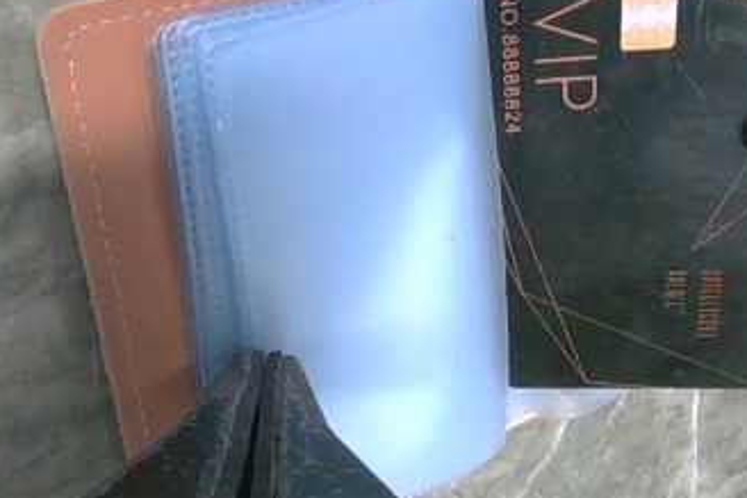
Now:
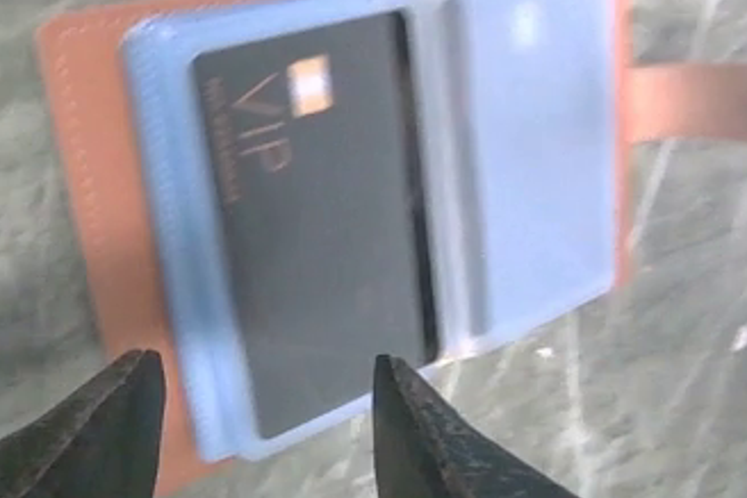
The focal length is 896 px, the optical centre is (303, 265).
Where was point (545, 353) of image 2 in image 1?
hidden
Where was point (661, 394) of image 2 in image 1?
out of view
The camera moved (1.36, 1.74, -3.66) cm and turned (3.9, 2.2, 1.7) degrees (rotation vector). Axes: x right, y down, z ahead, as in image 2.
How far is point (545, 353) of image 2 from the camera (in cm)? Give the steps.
In image 1: hidden, so can't triangulate
Depth ≈ 26.2 cm
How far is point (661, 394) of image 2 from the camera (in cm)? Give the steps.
In image 1: out of view, so can't triangulate
Depth ≈ 29.9 cm
